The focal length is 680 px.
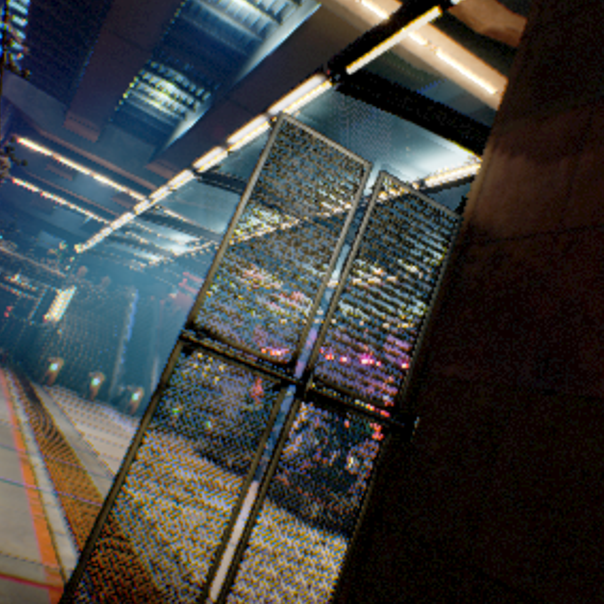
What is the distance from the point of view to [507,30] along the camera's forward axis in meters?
16.6

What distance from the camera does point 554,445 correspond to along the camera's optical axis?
5.33m

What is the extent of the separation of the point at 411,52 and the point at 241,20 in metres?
10.1

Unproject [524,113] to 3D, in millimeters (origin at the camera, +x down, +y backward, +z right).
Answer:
(-2192, -7509, 2593)

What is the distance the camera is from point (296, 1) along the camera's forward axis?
74.2 feet

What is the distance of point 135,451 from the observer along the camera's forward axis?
6223 millimetres

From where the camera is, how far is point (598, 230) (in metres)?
5.74

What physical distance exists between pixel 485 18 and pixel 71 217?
6748 centimetres

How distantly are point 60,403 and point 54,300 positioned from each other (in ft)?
71.2

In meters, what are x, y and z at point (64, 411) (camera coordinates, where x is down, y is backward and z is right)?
(3.47, -24.01, -7.74)

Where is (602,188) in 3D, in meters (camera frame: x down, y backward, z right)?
(-1.04, -5.89, 2.74)

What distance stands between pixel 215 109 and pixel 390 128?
8286mm

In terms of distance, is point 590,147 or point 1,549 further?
point 1,549

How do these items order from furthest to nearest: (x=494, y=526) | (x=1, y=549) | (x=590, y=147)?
(x=1, y=549) > (x=590, y=147) > (x=494, y=526)

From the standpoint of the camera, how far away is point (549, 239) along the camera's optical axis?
6282mm

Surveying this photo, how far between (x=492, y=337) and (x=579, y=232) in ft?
4.24

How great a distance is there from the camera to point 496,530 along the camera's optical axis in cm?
555

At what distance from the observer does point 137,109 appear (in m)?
39.4

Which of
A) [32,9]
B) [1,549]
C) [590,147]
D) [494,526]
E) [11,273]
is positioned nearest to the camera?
[494,526]

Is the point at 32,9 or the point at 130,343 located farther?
the point at 130,343

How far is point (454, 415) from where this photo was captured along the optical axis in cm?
657

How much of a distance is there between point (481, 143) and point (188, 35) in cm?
2195

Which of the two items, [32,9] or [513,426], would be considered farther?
[32,9]
